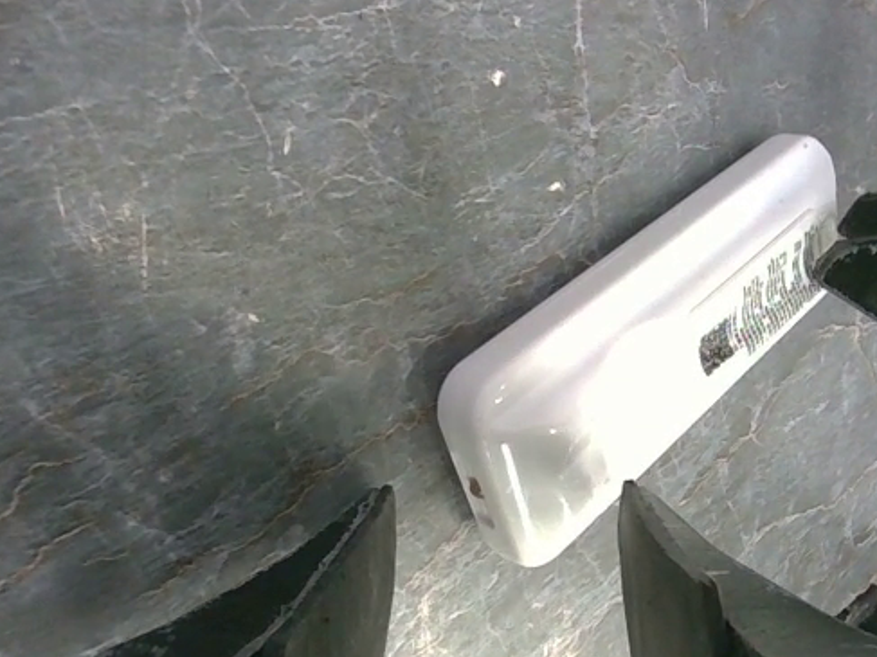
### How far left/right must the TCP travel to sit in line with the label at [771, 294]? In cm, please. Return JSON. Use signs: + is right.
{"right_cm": 6.4}

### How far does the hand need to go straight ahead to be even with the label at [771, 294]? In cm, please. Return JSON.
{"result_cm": 5.9}

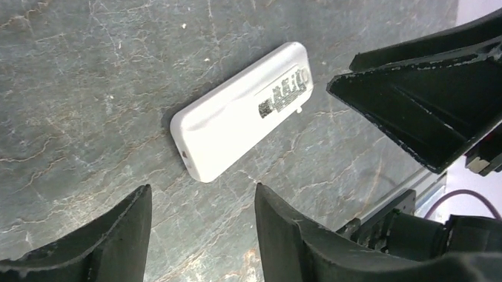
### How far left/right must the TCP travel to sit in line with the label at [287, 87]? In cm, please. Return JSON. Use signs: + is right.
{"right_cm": 5.9}

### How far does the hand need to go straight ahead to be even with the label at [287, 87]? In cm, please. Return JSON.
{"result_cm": 10.0}

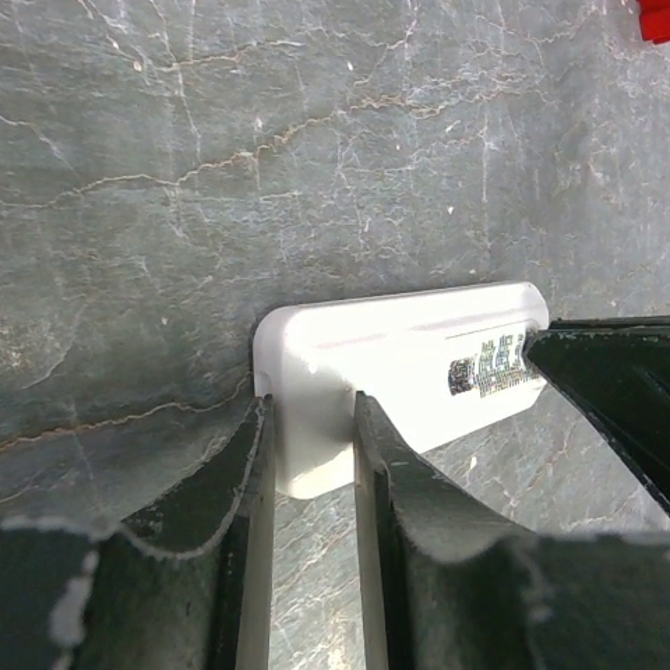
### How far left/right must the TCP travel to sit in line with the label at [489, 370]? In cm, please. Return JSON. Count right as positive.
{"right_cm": 5.4}

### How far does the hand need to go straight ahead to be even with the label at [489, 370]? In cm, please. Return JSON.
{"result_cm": 3.3}

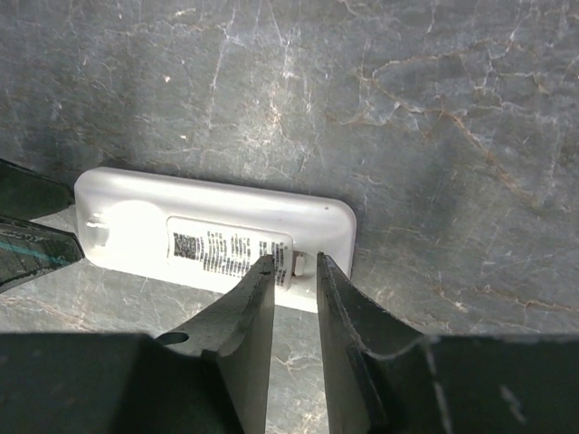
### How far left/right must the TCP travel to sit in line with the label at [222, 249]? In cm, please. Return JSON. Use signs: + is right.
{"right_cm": -3.1}

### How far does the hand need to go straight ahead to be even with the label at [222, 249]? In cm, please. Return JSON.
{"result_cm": 1.3}

